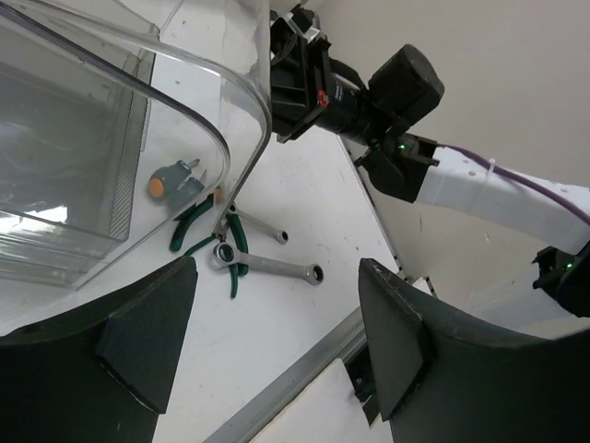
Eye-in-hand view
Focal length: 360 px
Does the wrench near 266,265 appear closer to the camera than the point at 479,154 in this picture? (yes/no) Yes
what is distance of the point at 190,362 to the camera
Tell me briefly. The point at 190,362 sits about 43.8 cm away.
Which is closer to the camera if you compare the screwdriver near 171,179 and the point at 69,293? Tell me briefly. Pretty sure it's the point at 69,293.
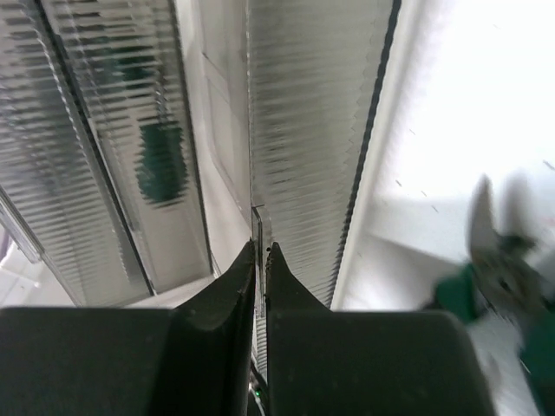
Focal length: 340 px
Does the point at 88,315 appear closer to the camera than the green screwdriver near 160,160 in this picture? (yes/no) Yes
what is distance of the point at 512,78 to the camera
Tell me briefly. The point at 512,78 sits about 8.6 cm away.
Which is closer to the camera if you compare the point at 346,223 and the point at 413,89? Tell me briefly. Pretty sure it's the point at 413,89.
